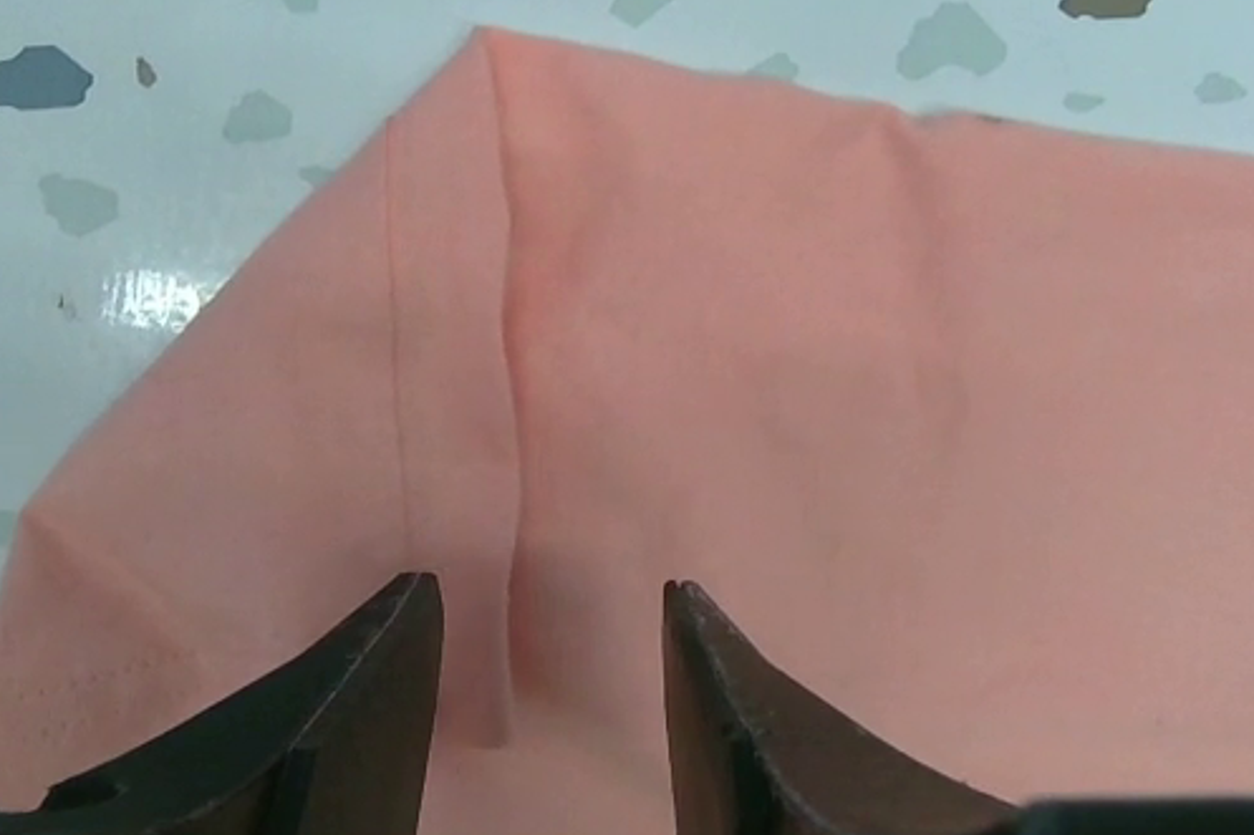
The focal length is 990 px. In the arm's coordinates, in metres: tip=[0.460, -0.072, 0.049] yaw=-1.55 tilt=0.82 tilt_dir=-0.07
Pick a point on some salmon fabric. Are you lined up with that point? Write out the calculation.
Salmon fabric: pixel (1005, 414)
Spot straight below the gripper: (538, 564)
Offset right in the image ≈ 0.093 m
Offset up in the image ≈ 0.028 m
Image right, in the arm's axes = (cos(yaw), sin(yaw)) = (cos(-1.55), sin(-1.55)) = (0.021, -1.000)
Image up, in the arm's axes = (-sin(yaw), cos(yaw)) = (1.000, 0.021)
Move = offset right × image right + offset up × image up = 0.093 × (0.021, -1.000) + 0.028 × (1.000, 0.021) = (0.030, -0.092) m
New position = tip + move = (0.460, -0.072) + (0.030, -0.092) = (0.490, -0.164) m
Length of the move = √(0.030² + (-0.092)²) = 0.097 m
Lined up (within 0.02 m)? 0.097 ≥ 0.02, so no
